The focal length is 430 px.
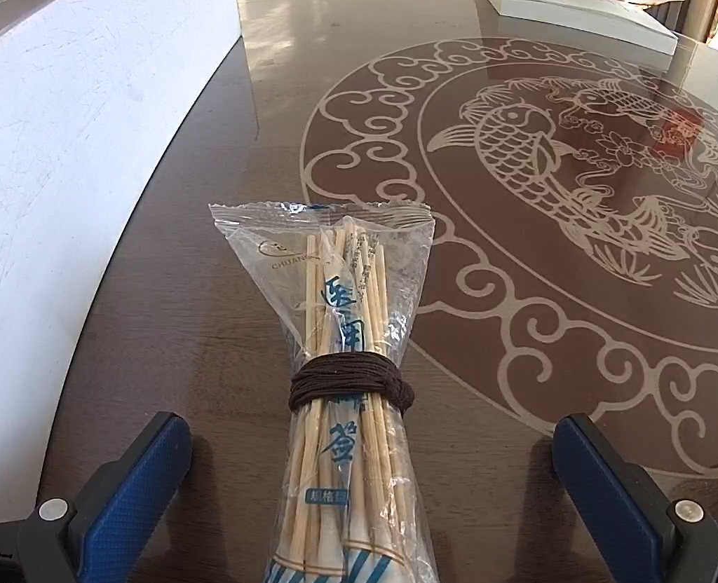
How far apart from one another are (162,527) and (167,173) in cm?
16.1

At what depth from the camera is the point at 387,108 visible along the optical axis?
220mm

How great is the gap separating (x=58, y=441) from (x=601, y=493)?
0.159m

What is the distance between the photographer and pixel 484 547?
96 millimetres

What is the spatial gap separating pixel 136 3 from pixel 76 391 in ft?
0.559

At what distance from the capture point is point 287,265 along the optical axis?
120 millimetres

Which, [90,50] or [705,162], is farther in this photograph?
[705,162]

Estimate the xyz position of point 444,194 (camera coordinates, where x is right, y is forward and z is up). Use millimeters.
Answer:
(36, 176, 41)

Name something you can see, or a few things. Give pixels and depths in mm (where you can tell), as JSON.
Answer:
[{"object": "table", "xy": [520, 40], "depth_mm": 297}, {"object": "dark brown cord", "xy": [348, 382]}]

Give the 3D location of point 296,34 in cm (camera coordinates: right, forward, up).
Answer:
(-5.1, 30.3, 20.7)

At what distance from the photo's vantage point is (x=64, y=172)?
0.124 meters

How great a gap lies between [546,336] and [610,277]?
0.043m

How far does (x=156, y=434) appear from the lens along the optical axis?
93 millimetres

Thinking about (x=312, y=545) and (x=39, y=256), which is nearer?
(x=312, y=545)

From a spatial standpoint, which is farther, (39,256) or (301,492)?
(39,256)

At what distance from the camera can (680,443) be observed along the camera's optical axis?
0.107 m

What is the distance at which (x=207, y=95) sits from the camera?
0.243 meters

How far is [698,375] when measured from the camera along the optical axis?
12.1 centimetres
